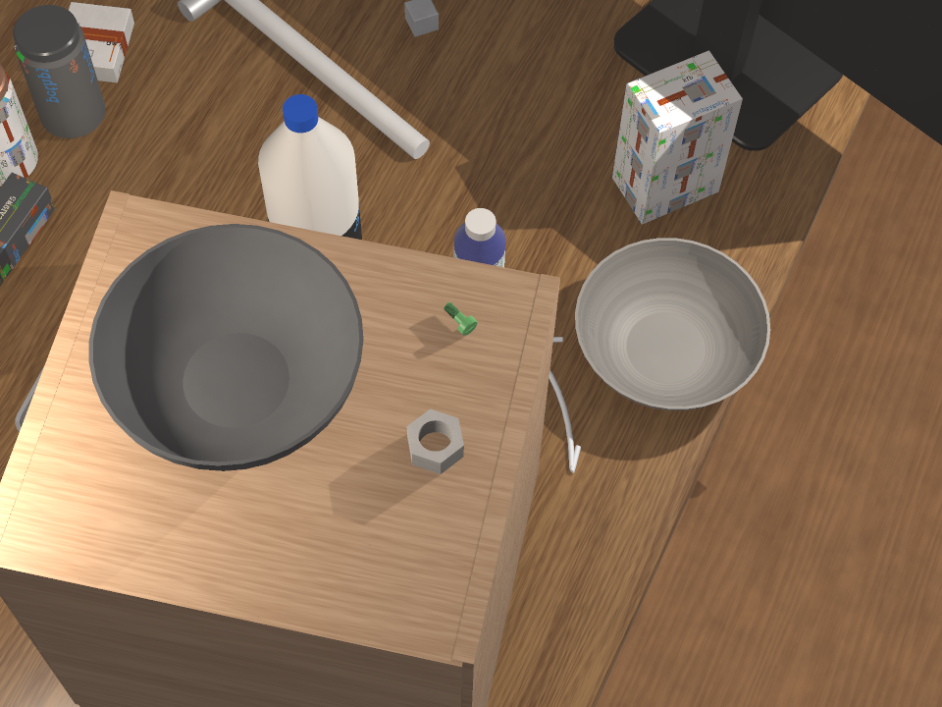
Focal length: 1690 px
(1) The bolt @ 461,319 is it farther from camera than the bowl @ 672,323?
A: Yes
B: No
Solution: B
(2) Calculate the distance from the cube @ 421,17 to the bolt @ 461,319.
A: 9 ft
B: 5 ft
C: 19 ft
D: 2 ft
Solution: D
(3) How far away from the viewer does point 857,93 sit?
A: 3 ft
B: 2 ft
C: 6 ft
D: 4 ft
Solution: C
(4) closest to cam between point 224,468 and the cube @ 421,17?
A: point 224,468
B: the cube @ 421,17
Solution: A
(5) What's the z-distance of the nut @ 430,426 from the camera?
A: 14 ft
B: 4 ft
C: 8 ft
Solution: B
